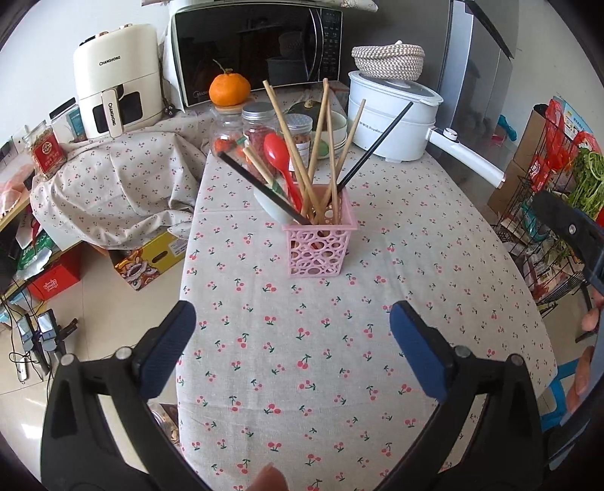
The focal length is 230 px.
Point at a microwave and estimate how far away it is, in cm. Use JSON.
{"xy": [284, 43], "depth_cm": 43.0}
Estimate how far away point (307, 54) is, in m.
0.48
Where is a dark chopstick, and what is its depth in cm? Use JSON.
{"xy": [259, 184], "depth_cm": 15.6}
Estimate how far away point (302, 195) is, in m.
0.27
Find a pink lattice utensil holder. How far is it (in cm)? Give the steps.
Pixel: (315, 247)
Opposite edges: (286, 239), (353, 230)
Apparent span = √((353 - 286)² + (239 - 230)²) = 68 px
True span ≈ 7.3 cm
Depth = focal length × true span / apparent span = 230 × 7.3 / 68 = 24.7 cm
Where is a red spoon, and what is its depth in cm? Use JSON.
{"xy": [275, 148], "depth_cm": 25.4}
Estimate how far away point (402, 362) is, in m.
0.23
